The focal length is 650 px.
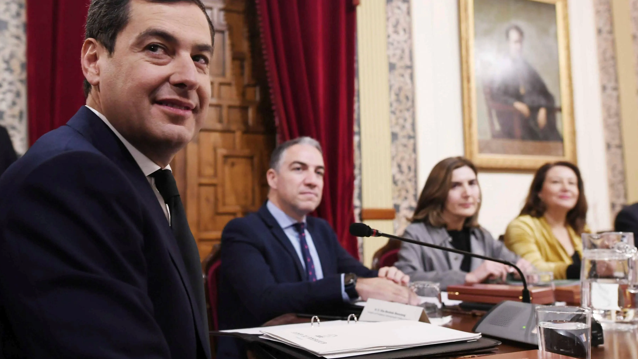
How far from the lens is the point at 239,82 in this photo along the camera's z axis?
4427mm

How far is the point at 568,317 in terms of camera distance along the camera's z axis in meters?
1.19

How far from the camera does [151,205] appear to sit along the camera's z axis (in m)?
1.06

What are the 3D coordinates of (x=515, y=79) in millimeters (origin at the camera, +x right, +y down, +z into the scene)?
(1563, -802, 5254)

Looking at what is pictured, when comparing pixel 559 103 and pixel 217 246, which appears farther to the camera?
pixel 559 103

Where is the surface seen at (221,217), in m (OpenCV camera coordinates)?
(-0.65, 0.25, 4.31)

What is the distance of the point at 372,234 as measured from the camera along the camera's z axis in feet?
5.48

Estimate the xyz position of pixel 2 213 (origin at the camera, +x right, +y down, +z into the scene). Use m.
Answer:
(-0.44, 0.05, 0.88)

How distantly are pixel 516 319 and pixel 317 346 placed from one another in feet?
1.73

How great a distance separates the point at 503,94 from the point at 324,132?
1687 mm

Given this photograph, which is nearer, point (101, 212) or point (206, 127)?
point (101, 212)

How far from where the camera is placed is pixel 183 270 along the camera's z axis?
3.48ft

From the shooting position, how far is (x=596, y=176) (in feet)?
18.5

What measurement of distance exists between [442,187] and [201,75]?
2165 mm

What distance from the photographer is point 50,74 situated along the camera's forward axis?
138 inches

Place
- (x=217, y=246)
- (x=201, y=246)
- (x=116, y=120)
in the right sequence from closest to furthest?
(x=116, y=120), (x=217, y=246), (x=201, y=246)

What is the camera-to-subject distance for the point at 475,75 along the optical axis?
5.07 meters

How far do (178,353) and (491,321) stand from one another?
76 centimetres

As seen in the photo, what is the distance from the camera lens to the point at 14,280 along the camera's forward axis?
85cm

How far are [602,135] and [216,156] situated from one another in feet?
11.2

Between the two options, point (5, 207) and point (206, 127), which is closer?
point (5, 207)

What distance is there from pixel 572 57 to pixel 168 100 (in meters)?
5.16

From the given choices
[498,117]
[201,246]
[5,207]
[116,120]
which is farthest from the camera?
[498,117]
